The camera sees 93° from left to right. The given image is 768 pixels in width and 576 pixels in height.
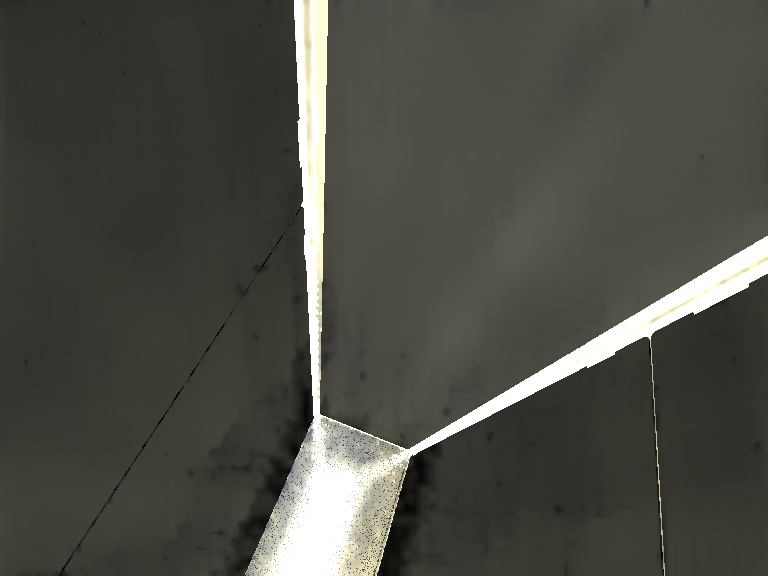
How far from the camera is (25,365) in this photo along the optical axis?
0.315ft

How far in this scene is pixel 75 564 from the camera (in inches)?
5.95

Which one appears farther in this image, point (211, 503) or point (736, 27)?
point (211, 503)

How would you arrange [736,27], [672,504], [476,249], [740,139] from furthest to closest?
[476,249] → [672,504] → [740,139] → [736,27]

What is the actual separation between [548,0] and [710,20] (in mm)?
53

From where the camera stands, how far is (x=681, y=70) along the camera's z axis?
137 mm

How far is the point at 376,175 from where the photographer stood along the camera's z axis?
8.93 inches

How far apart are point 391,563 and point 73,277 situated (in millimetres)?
777

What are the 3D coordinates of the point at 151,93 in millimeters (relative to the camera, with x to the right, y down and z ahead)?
(-65, -54, 102)

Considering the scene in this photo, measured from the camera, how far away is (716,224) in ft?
0.59

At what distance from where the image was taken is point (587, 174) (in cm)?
18.1

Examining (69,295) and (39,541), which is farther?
(39,541)

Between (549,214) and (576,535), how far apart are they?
0.687ft

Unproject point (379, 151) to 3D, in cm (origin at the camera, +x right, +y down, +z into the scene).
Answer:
(-0.3, -7.9, 21.2)

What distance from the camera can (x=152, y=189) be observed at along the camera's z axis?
116 mm

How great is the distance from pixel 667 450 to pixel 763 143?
0.15 m

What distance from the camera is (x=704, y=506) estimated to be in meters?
0.17

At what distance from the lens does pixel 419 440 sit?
2.500 feet

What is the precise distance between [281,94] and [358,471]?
857mm

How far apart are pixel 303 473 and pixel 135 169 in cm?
86.6

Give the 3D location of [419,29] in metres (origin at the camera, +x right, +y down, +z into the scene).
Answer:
(0.015, -0.109, 0.155)

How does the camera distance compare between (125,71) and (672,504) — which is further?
(672,504)

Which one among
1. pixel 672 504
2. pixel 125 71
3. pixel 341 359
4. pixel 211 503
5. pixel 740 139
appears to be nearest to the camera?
pixel 125 71
